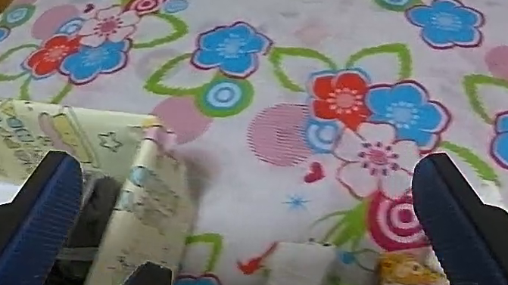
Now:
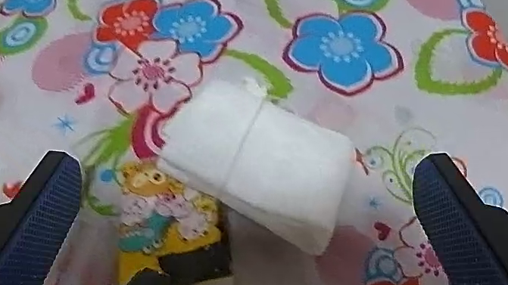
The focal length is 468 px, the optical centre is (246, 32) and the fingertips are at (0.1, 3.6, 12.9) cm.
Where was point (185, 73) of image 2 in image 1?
[407, 161]
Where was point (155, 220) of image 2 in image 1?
out of view
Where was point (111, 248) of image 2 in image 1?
out of view
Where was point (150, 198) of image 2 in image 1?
out of view
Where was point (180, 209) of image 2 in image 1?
out of view
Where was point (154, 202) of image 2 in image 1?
out of view
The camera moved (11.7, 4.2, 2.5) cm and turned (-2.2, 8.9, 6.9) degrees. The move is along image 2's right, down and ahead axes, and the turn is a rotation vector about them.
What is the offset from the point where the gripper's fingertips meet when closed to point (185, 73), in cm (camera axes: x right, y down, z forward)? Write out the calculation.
In image 1: (407, 161)
Lens distortion: too large to triangulate
Estimated depth ≈ 31.0 cm
Right of the camera = (x − centre x) × depth ÷ focal length = (185 − 246) × 31.0 ÷ 468 = -4.0 cm
Down from the camera = (y − centre y) × depth ÷ focal length = (73 − 32) × 31.0 ÷ 468 = 2.7 cm
From the fingertips = (right, down, depth) − fingertips = (-4.0, 2.7, 31.0) − (0.1, 3.6, 12.9) = (-4.1, -0.9, 18.1) cm
If I closed now, would that point be between the fingertips? no
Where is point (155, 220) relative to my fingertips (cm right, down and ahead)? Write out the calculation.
In image 1: out of view, so can't triangulate
Estimated depth ≈ 20.0 cm
Right of the camera ≈ -4.2 cm
Down from the camera ≈ 8.6 cm
From the fingertips = (right, down, depth) − fingertips = (-4.2, 8.6, 20.0) − (0.1, 3.6, 12.9) = (-4.3, 5.0, 7.1) cm
If I closed now, would that point be between the fingertips? no
